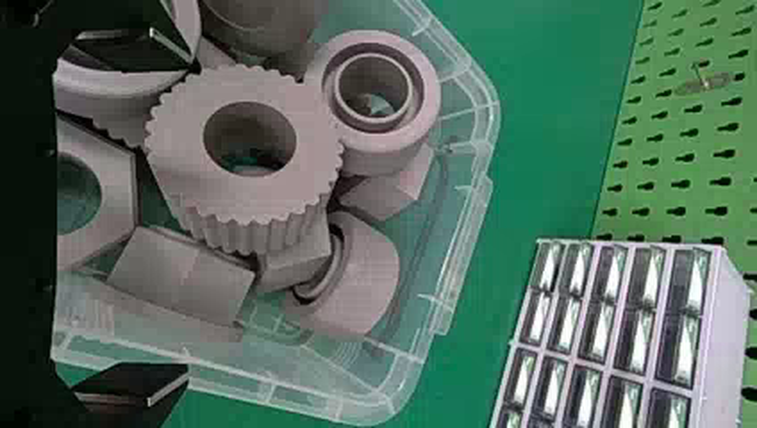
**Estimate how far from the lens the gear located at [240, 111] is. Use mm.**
The camera sees the gear located at [240, 111] at a depth of 229 millimetres.

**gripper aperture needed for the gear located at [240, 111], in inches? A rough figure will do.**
The real width of the gear located at [240, 111] is roughly 4 inches.

